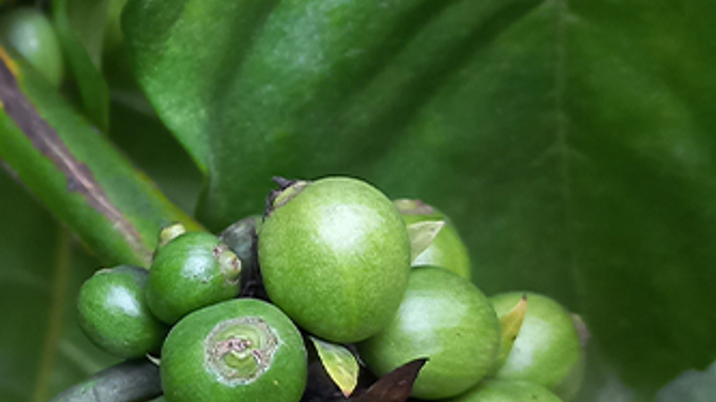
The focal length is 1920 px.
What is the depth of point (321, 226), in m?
0.166
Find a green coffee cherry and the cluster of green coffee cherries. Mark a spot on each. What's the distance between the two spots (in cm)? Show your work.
Green coffee cherry: pixel (336, 256), depth ≈ 16.5 cm
Cluster of green coffee cherries: pixel (321, 353), depth ≈ 17.0 cm
Gap across the image ≈ 0.9 cm
Depth gap = 17.0 - 16.5 = 0.5 cm
Straight-line distance = √(gap across the image² + depth gap²) = √(0.9² + 0.5²) = 1.0 cm
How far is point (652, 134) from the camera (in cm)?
20.7
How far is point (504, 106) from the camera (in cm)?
21.2
